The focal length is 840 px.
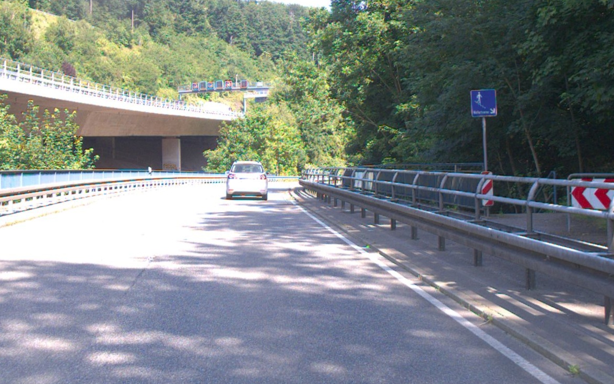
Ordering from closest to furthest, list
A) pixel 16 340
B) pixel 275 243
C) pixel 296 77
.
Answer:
pixel 16 340 → pixel 275 243 → pixel 296 77

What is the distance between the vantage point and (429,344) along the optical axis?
724 cm

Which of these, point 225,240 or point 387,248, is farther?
point 225,240

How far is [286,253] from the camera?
46.0ft

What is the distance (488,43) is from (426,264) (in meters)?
14.1

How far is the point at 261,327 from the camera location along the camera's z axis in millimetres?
7808

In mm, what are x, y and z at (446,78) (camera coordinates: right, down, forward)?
(4547, -3569, 27868)

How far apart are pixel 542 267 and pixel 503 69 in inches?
662

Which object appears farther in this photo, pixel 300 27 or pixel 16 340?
pixel 300 27

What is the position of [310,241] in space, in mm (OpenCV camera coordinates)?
(56, 883, 15970)

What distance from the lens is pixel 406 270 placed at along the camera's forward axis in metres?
11.9

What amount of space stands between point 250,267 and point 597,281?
573 centimetres

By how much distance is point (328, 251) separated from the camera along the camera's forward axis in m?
14.3

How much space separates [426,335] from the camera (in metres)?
7.50

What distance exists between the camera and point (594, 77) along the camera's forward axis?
1908 cm

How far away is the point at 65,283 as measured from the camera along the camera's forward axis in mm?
10171

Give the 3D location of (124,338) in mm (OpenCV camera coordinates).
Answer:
(-1543, 1181, 7077)

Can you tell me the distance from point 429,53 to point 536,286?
16805 millimetres

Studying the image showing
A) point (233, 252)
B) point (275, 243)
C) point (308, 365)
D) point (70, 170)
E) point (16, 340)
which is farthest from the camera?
point (70, 170)

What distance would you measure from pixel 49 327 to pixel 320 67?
38.8 metres

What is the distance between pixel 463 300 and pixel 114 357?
14.0 feet

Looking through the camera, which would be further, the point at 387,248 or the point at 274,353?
the point at 387,248

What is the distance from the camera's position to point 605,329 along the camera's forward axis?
7523mm
